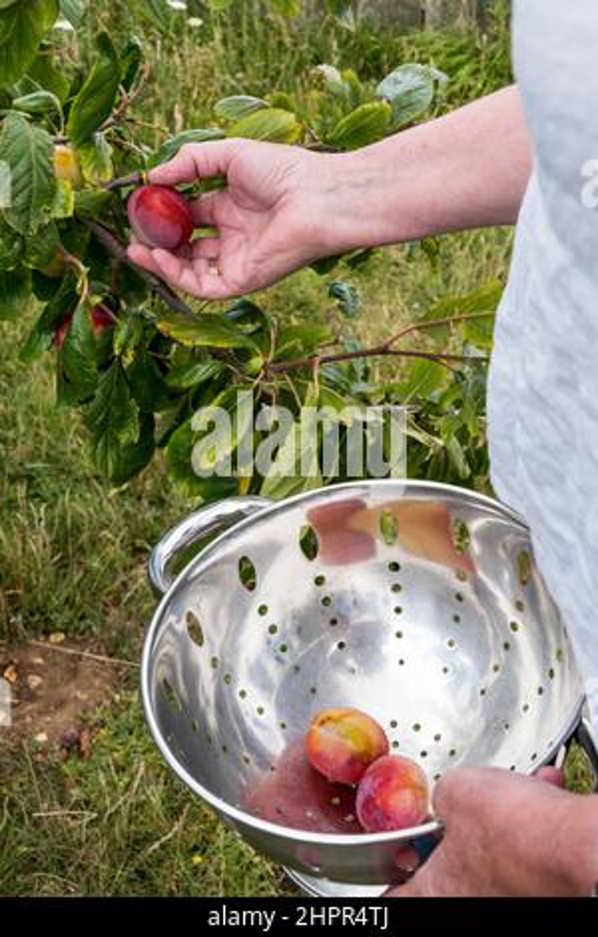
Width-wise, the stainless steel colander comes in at 0.24 m.
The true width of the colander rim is 0.21 m.
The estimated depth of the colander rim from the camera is 1.17 m.
